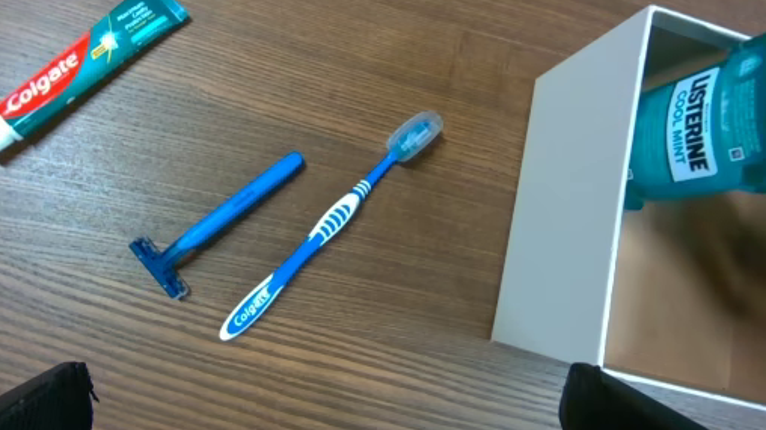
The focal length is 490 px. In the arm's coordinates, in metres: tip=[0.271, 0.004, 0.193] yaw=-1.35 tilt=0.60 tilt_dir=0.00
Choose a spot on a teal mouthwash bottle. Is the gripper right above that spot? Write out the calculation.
Teal mouthwash bottle: at (723, 121)
Where the gripper would land: (276, 314)
Error right in the image ≈ 0.196 m
Error up in the image ≈ 0.095 m
Image right, in the arm's axes = (cos(yaw), sin(yaw)) = (cos(-1.35), sin(-1.35)) = (0.219, -0.976)
Image up, in the arm's axes = (-sin(yaw), cos(yaw)) = (0.976, 0.219)
Move = error right · image right + error up · image up = 0.196 · (0.219, -0.976) + 0.095 · (0.976, 0.219) = (0.136, -0.170) m
Target = tip + move = (0.271, 0.004) + (0.136, -0.170) = (0.407, -0.166) m
Distance to move = √(0.136² + (-0.170)²) = 0.218 m
Lined up (within 0.02 m)? 0.218 ≥ 0.02, so no
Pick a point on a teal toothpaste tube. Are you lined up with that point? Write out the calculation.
Teal toothpaste tube: at (150, 14)
Where the gripper would land: (276, 314)
Error right in the image ≈ -0.082 m
Error up in the image ≈ 0.179 m
Image right, in the arm's axes = (cos(yaw), sin(yaw)) = (cos(-1.35), sin(-1.35)) = (0.219, -0.976)
Image up, in the arm's axes = (-sin(yaw), cos(yaw)) = (0.976, 0.219)
Move = error right · image right + error up · image up = -0.082 · (0.219, -0.976) + 0.179 · (0.976, 0.219) = (0.157, 0.119) m
Target = tip + move = (0.271, 0.004) + (0.157, 0.119) = (0.428, 0.123) m
Distance to move = √(0.157² + 0.119²) = 0.197 m
Lined up (within 0.02 m)? 0.197 ≥ 0.02, so no
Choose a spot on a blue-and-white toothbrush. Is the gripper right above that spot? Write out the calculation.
Blue-and-white toothbrush: at (416, 132)
Where the gripper would land: (276, 314)
Error right in the image ≈ 0.083 m
Error up in the image ≈ 0.113 m
Image right, in the arm's axes = (cos(yaw), sin(yaw)) = (cos(-1.35), sin(-1.35)) = (0.219, -0.976)
Image up, in the arm's axes = (-sin(yaw), cos(yaw)) = (0.976, 0.219)
Move = error right · image right + error up · image up = 0.083 · (0.219, -0.976) + 0.113 · (0.976, 0.219) = (0.128, -0.056) m
Target = tip + move = (0.271, 0.004) + (0.128, -0.056) = (0.399, -0.052) m
Distance to move = √(0.128² + (-0.056)²) = 0.140 m
Lined up (within 0.02 m)? 0.140 ≥ 0.02, so no
